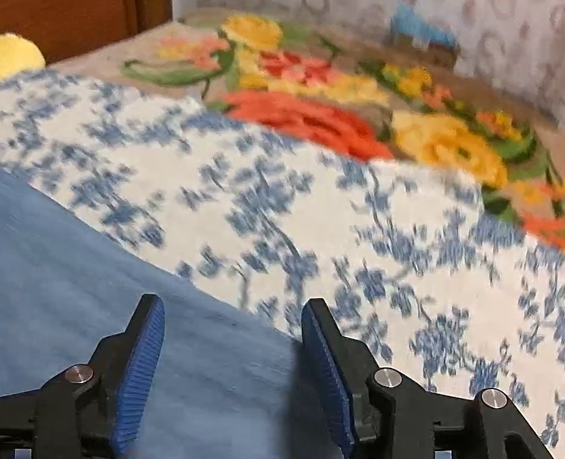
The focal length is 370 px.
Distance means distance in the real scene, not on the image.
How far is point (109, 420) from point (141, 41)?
44.80 inches

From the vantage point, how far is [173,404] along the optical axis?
0.351ft

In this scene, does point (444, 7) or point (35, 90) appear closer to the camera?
point (35, 90)

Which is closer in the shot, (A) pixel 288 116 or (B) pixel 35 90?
(B) pixel 35 90

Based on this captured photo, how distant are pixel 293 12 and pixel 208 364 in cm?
204.4

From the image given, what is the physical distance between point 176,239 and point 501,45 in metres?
1.937

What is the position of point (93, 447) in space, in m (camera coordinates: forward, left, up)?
(0.060, 0.037, -0.046)

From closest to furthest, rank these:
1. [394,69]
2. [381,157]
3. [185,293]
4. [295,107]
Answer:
[185,293] < [381,157] < [295,107] < [394,69]

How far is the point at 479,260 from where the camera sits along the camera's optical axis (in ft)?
0.719

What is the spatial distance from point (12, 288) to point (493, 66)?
2.043 m

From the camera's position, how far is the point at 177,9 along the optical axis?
193.1 centimetres

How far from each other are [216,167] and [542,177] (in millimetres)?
932

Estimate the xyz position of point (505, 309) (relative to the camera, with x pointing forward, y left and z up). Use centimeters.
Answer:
(19.7, -14.0, -5.0)

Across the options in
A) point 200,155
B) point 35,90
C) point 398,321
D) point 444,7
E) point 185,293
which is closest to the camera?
point 185,293

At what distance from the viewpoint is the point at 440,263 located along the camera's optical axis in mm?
215

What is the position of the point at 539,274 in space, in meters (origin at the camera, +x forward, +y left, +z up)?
(0.216, -0.184, -0.034)

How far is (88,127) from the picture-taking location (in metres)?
0.266

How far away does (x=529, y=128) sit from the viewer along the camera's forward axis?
3.144 ft

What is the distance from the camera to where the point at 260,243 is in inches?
8.30

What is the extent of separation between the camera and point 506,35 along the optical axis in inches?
55.46

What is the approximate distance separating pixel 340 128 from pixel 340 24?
4.181ft

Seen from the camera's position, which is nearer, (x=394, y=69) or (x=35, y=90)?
(x=35, y=90)

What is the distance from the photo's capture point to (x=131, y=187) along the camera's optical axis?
22.8cm
